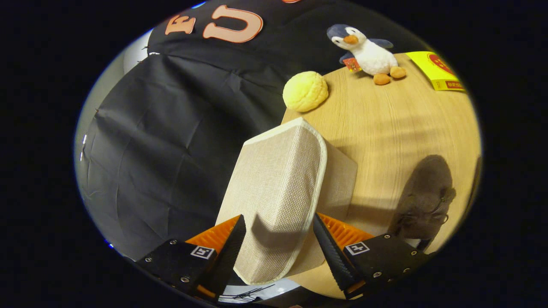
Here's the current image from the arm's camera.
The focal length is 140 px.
> From where this photo was taken, how far away is the wooden table near 385,124?
(A) 52 cm
(B) 24 cm
(B) 24 cm
> The yellow bun-shaped toy near 305,91 or the point at 367,120, farther from camera?
(A) the point at 367,120
(B) the yellow bun-shaped toy near 305,91
(B) the yellow bun-shaped toy near 305,91
> Report the depth value at the point at 345,134.
(A) 33 cm
(B) 61 cm
(A) 33 cm
> Measure the yellow bun-shaped toy near 305,91 to the point at 387,182, straight line.
(A) 37 cm
(B) 20 cm
(A) 37 cm
> What depth does the camera see the point at 225,141 at?
(A) 78 cm
(B) 180 cm
(C) 274 cm
(D) 118 cm
(A) 78 cm
> Estimate the camera's range to the point at 388,179.
(A) 20 cm
(B) 10 cm
(C) 2 cm
(D) 4 cm
(A) 20 cm
> Tell me the depth offset from the point at 387,182 to the point at 245,111.
(A) 25 cm
(B) 65 cm
(C) 41 cm
(B) 65 cm
